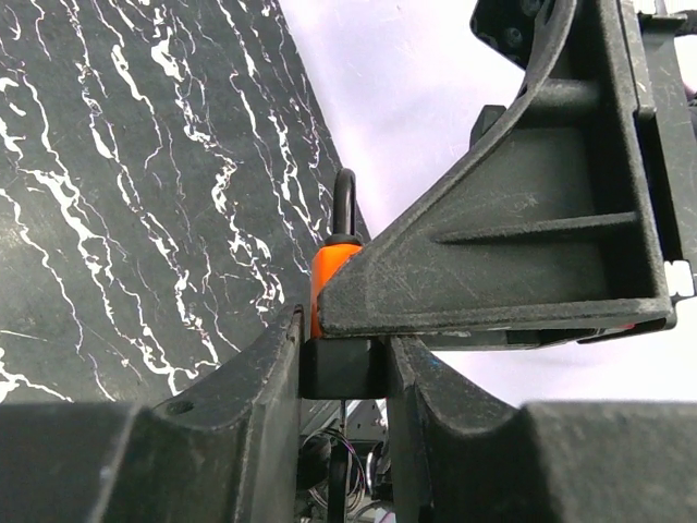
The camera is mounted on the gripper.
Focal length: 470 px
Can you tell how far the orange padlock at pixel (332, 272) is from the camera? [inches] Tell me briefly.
I'd estimate 5 inches.
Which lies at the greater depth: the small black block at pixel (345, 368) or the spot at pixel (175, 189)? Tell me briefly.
The spot at pixel (175, 189), I'd say.
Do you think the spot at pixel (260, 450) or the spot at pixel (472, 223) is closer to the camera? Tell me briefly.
Pretty sure it's the spot at pixel (260, 450).
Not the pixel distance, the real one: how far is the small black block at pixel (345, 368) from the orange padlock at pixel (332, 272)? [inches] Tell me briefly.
Just about 1 inch.
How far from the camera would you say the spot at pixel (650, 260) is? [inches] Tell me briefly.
Depth: 4 inches.
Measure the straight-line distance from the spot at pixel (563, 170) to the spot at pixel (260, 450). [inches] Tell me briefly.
~4 inches
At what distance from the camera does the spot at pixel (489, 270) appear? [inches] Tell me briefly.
Around 5 inches.
